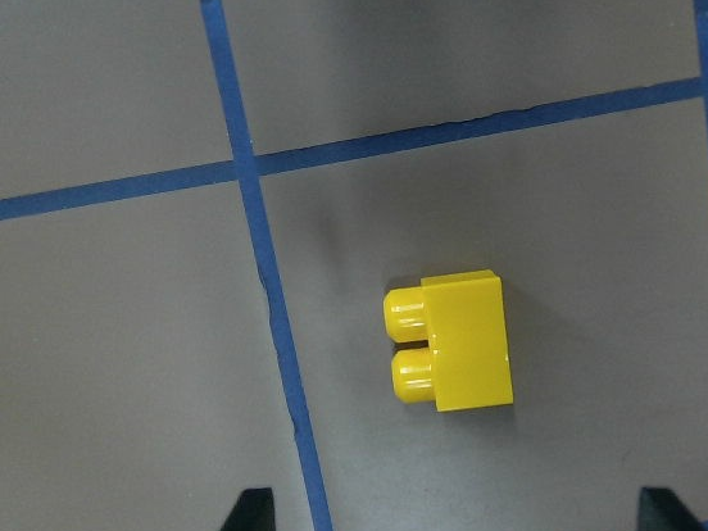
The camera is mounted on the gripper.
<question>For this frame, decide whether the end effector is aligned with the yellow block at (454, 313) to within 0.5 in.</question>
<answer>no</answer>
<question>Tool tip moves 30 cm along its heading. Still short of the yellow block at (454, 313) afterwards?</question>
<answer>no</answer>
